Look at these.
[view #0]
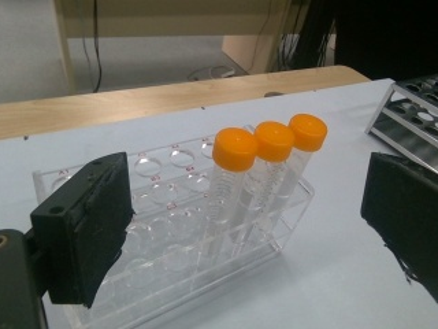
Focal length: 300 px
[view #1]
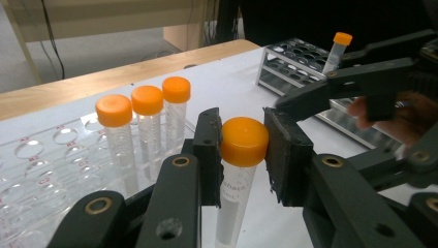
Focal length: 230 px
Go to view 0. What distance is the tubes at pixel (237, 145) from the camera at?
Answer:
roughly 0.14m
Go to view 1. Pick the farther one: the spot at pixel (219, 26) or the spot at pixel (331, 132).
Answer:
the spot at pixel (219, 26)
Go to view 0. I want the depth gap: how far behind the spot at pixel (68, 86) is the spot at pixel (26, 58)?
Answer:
roughly 0.33m
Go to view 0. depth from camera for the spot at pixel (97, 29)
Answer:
roughly 1.29m
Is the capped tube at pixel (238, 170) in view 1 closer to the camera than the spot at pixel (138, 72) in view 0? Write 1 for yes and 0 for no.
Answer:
1
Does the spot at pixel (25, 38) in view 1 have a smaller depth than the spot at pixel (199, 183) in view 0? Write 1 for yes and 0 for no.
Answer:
0
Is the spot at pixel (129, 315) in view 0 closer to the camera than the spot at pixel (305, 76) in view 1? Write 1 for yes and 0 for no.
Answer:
1
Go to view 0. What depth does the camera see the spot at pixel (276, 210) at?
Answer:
roughly 0.18m
